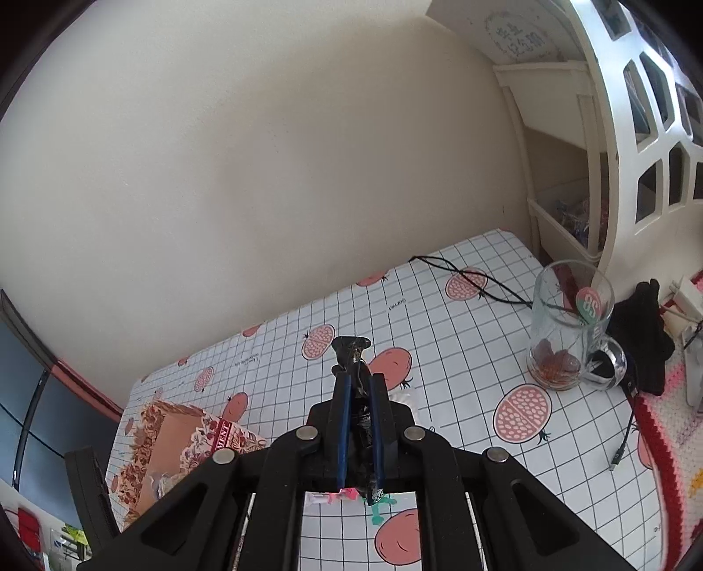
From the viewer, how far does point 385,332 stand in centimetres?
40.2

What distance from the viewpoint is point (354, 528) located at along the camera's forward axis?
0.22m

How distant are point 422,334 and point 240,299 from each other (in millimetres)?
442

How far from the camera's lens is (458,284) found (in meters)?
0.40

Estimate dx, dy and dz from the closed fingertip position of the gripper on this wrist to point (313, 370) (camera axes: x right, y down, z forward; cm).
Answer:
(-7.1, 6.5, 28.5)

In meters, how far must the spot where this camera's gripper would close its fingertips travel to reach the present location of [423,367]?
0.22

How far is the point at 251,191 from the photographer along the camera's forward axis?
435mm

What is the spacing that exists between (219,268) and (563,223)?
0.72m

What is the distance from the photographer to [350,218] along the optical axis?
485 mm

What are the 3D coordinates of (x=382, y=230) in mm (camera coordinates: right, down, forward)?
(49, -147, 505)

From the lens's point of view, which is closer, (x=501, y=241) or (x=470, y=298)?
(x=470, y=298)

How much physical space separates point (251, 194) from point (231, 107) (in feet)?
0.57

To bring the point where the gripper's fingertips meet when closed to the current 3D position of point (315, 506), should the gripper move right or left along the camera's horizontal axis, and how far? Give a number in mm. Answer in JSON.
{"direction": "left", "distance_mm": 52}

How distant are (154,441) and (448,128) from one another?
777 mm

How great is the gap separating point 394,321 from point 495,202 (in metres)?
0.33

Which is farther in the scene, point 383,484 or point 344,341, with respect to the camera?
point 344,341

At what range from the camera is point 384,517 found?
221 millimetres

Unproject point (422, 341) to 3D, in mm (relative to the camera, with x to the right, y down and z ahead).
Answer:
(89, 49, 360)

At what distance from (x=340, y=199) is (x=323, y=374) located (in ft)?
1.00

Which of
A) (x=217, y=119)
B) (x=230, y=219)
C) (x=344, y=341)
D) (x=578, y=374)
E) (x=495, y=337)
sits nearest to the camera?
(x=344, y=341)

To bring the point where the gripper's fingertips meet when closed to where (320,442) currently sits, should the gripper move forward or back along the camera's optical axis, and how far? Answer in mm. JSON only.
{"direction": "back", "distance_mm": 55}

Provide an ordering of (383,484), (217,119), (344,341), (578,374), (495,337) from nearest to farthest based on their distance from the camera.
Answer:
(383,484)
(344,341)
(578,374)
(495,337)
(217,119)

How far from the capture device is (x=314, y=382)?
397 mm

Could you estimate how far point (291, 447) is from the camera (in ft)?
0.23

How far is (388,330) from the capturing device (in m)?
0.40

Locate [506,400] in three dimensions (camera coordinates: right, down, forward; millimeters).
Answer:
(166, 104, 251)

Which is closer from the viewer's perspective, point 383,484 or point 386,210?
point 383,484
